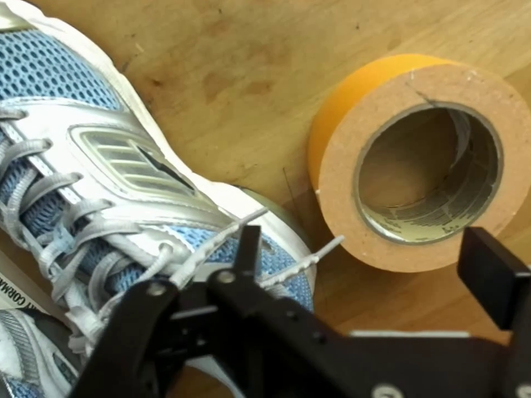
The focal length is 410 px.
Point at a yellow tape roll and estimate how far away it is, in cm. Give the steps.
Position in the image: (402, 238)
Endpoints: (394, 271), (444, 60)
Size in the image = √((444 - 394)² + (271 - 60)²) = 217 px
Physical size ≈ 11.8 cm
Distance from the camera = focal length × physical size / size in the image = 410 × 11.8 / 217 = 22.3 cm
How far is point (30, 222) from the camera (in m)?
0.17
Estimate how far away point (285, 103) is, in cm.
24.0
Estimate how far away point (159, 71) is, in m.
0.23
